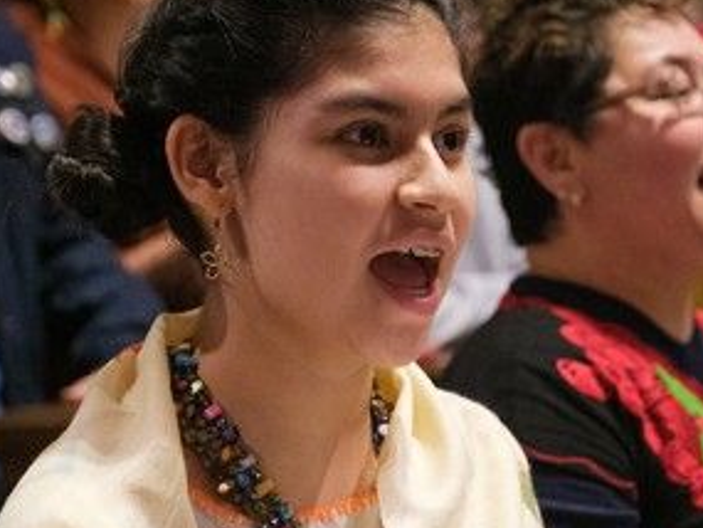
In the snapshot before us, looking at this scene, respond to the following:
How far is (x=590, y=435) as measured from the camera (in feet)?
7.47

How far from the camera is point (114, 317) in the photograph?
3458mm

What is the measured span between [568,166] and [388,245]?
2.60 feet

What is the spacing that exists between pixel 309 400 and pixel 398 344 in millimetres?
88

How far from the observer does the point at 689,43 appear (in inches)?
99.5

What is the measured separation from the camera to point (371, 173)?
5.70 ft

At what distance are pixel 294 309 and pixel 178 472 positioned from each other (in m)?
0.14

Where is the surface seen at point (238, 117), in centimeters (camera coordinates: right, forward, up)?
(-8, 178, 10)

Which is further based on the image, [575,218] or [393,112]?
[575,218]

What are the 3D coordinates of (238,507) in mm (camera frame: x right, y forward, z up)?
(-79, 1765, -169)

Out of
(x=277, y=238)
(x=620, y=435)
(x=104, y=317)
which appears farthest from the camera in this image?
(x=104, y=317)

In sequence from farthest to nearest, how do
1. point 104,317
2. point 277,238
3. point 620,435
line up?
1. point 104,317
2. point 620,435
3. point 277,238

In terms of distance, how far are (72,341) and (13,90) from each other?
0.35 meters

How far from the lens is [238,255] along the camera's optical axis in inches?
70.8

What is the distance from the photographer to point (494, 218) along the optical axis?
12.5ft

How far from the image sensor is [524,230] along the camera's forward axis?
2551 mm

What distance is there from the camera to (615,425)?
231 centimetres

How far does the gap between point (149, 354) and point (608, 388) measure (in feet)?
2.15

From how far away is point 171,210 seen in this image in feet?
6.10

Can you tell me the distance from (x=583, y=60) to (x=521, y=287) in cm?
23

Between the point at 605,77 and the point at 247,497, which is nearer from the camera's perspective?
the point at 247,497

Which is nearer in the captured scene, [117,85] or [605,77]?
[117,85]

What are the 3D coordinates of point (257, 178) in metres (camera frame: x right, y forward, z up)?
(-0.06, 1.77, 0.06)
